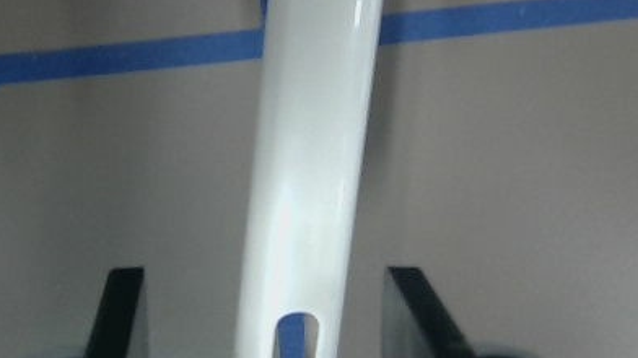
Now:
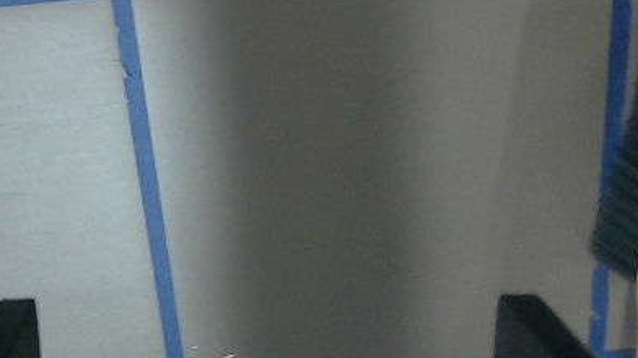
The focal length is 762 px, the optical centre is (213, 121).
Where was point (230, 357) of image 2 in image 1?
out of view
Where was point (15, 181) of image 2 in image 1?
out of view
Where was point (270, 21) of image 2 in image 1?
out of view
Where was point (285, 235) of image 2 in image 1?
out of view
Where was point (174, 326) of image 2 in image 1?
out of view
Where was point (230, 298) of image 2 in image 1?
out of view
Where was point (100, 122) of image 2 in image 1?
out of view
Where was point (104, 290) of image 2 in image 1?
out of view
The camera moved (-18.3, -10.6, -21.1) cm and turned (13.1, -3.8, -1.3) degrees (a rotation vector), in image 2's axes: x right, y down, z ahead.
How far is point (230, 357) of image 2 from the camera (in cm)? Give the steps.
Same point in image 1: out of view, so can't triangulate
Estimated depth ≈ 43.9 cm
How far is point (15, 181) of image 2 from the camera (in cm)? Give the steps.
Same point in image 1: out of view, so can't triangulate
Estimated depth ≈ 40.3 cm
